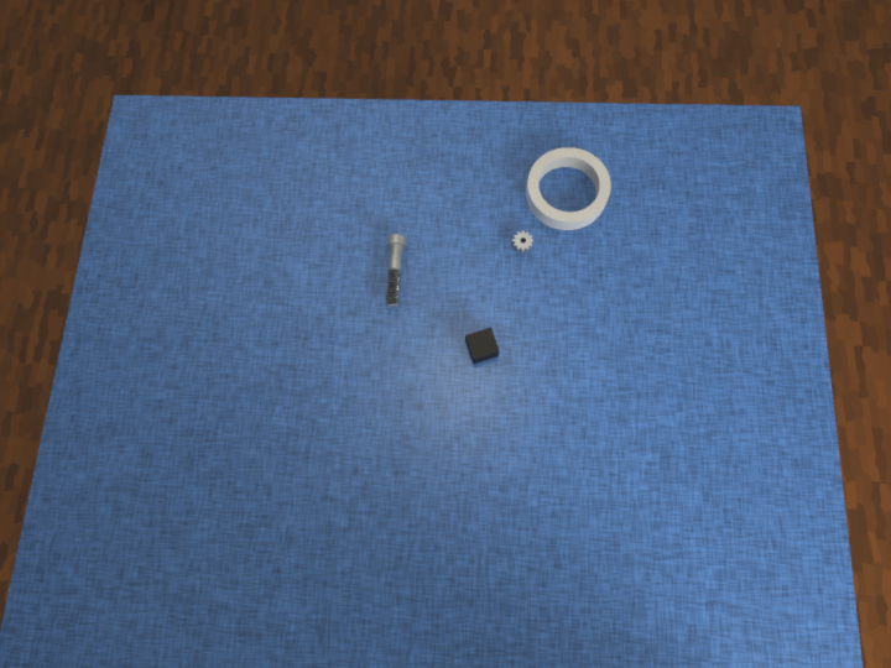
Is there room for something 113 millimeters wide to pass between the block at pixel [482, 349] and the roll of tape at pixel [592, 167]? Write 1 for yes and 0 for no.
1
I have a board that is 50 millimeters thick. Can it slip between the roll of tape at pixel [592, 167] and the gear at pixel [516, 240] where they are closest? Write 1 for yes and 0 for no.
0
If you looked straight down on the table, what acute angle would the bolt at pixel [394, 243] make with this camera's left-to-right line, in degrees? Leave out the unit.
87
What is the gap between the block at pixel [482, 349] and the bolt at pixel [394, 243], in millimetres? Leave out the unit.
91
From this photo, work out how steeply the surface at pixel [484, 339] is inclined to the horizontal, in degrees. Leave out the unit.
0
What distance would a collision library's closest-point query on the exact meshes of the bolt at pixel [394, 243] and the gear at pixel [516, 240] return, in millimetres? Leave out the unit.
131
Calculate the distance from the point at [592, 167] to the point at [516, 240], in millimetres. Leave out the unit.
135
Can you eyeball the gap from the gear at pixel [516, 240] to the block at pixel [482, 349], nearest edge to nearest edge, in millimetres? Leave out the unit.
109
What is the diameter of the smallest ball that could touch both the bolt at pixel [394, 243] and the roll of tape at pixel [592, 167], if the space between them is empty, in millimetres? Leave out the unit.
162
